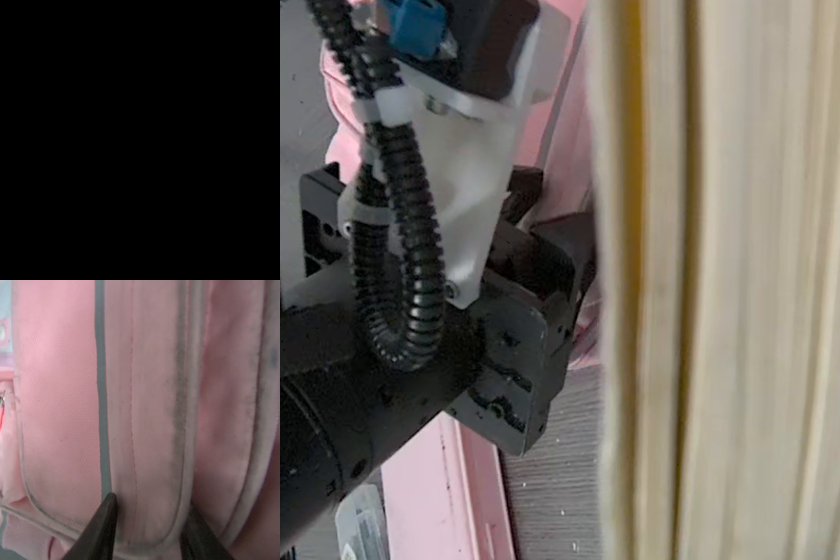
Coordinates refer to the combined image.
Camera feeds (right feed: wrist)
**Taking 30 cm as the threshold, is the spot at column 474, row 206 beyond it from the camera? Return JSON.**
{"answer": false}

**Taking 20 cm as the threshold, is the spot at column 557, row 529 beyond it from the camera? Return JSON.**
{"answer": true}

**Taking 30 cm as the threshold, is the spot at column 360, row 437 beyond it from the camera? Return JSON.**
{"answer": false}

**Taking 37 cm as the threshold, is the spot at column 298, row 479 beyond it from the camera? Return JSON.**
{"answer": false}

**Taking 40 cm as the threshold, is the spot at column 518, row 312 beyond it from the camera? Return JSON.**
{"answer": false}

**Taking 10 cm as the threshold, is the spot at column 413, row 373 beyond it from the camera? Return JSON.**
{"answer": true}

